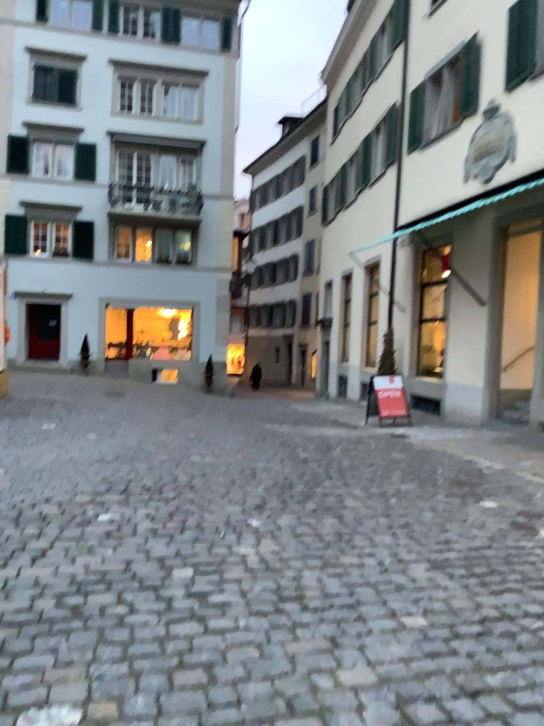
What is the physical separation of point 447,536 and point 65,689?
3.11m

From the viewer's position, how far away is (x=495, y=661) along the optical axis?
2631mm

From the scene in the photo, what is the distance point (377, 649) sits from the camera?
105 inches

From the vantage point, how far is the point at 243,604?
308 centimetres

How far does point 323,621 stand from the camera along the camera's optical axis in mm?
2928

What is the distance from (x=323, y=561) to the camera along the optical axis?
382 cm

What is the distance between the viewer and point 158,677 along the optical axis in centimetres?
235

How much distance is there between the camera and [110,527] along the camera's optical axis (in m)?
4.20

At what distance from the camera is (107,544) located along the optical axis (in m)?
3.85

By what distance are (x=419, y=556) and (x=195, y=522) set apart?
1629 millimetres

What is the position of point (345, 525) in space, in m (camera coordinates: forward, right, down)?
(4.72, 0.59, 1.33)

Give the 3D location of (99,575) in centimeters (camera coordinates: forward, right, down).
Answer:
(333, -95, 123)

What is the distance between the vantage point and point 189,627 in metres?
2.79

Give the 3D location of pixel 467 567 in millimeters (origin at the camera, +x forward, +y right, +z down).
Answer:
(3836, 1258, 1356)
